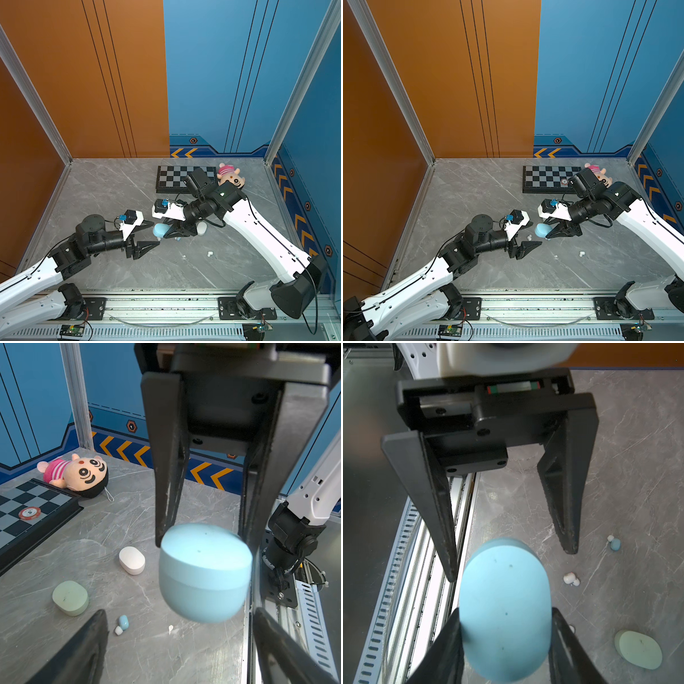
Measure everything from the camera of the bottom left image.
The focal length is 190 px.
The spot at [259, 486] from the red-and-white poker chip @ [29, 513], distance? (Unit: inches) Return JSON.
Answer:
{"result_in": 19.6}
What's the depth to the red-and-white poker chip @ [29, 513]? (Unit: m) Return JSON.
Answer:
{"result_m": 0.440}
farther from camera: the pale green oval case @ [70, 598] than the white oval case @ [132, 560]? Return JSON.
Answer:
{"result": false}
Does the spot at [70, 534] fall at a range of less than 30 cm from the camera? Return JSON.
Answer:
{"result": false}
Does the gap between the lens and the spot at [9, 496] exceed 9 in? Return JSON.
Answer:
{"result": true}
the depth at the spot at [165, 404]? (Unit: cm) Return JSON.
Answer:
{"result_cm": 8.8}
